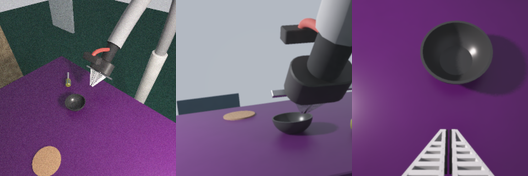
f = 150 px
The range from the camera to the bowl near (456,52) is 19.7 centimeters.
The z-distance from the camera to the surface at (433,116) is 18.1 centimeters.
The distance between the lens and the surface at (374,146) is 17.8 centimeters.
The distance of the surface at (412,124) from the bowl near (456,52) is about 10.7 centimeters.
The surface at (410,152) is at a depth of 17.3 centimeters.
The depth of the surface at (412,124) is 18.1 centimeters.
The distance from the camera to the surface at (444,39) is 19.5 centimeters.
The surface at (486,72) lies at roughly 18.9 centimeters from the camera.
